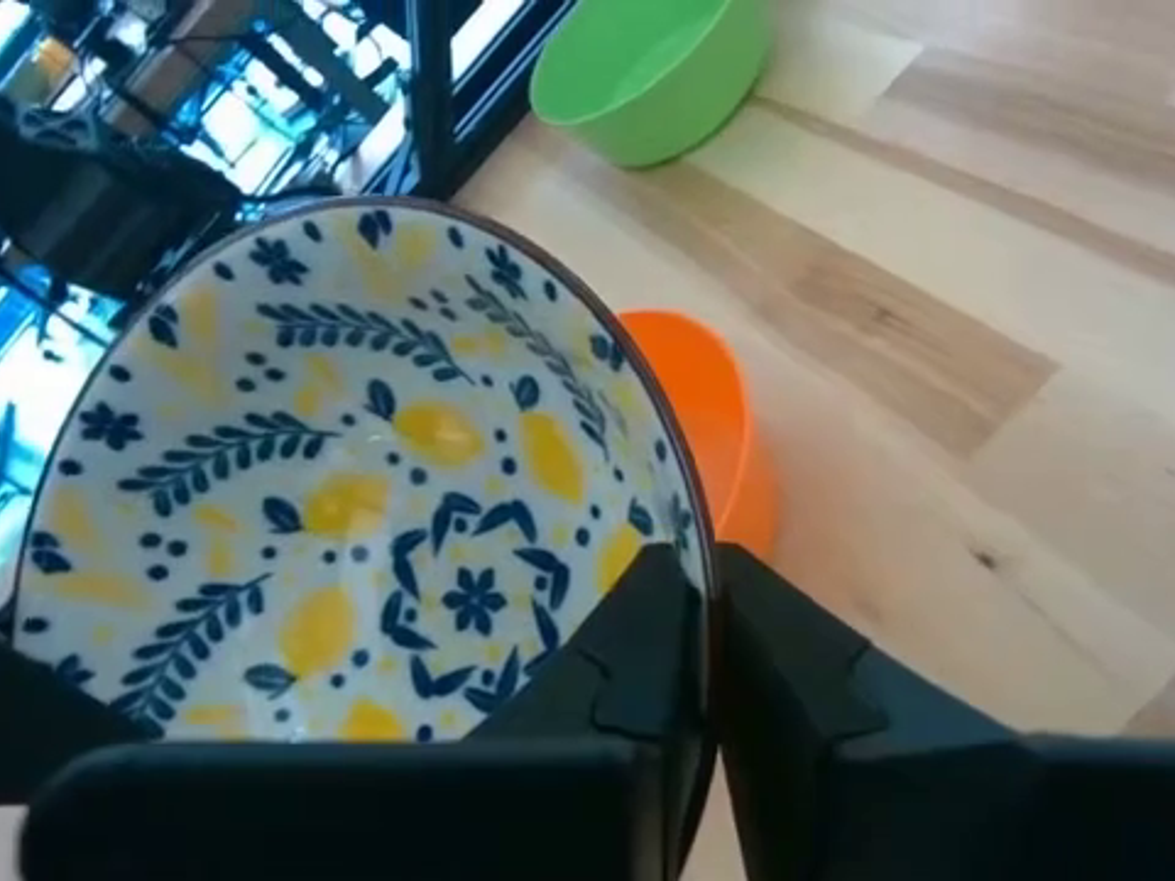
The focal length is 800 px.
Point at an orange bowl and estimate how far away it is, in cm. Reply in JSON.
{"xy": [684, 351], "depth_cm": 26.9}
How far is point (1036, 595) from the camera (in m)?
0.201
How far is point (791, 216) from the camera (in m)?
0.316
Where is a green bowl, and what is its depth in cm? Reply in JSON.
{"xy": [613, 57], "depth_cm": 41.3}
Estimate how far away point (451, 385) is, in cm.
14.1
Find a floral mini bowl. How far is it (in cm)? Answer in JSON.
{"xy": [368, 475], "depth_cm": 15.2}
